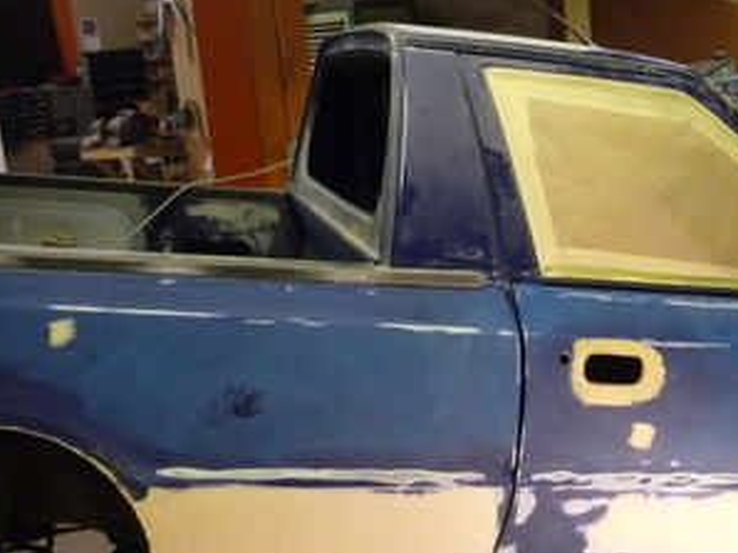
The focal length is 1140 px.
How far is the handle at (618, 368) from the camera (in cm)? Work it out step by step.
Edges: (570, 372), (667, 372)
Physical span: about 19.8 cm
Apparent span = 667 - 570 = 97 px
Depth = focal length * physical span / apparent span = 1140 * 19.8 / 97 = 232.7 cm
